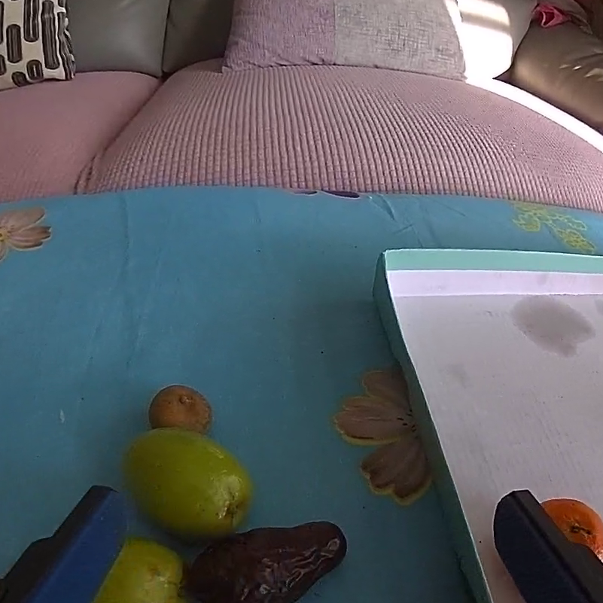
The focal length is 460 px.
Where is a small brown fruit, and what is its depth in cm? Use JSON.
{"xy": [178, 405], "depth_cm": 18.1}
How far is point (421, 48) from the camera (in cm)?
58.4
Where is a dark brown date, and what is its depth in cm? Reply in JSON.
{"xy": [245, 578], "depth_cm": 13.1}
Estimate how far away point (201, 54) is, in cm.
71.7
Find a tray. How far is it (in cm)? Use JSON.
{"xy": [601, 382], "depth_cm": 22.5}
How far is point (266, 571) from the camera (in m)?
0.133
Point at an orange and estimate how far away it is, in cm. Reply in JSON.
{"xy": [580, 524], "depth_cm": 13.7}
